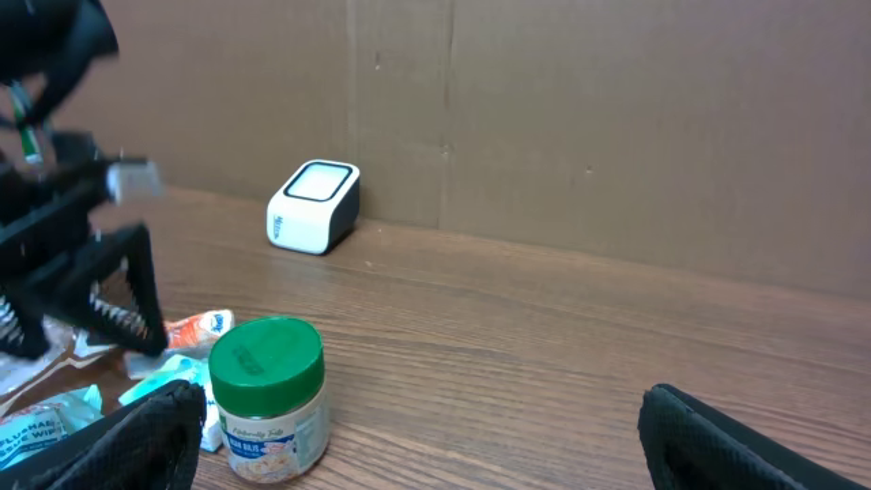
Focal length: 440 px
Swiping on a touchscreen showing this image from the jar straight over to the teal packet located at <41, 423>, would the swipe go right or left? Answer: left
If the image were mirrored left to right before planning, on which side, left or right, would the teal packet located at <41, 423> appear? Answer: right
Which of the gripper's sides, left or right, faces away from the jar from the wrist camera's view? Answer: right
